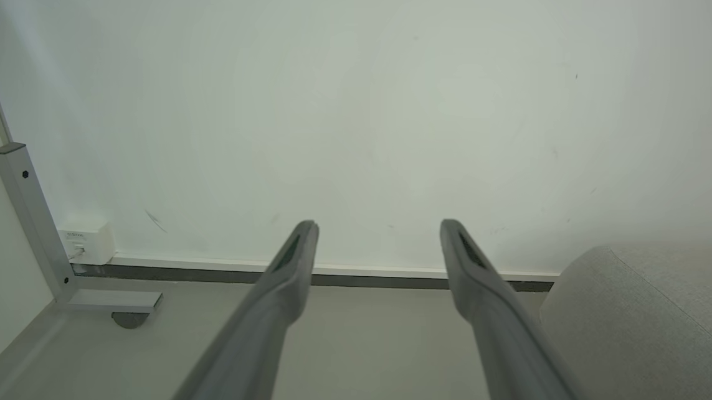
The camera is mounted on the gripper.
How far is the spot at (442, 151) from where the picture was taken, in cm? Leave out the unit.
66.5
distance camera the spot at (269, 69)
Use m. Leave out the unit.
0.572
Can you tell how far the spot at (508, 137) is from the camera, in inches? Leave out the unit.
25.9
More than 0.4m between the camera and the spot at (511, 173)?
yes
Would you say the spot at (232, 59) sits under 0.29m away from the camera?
no
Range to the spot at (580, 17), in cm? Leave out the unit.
54.9
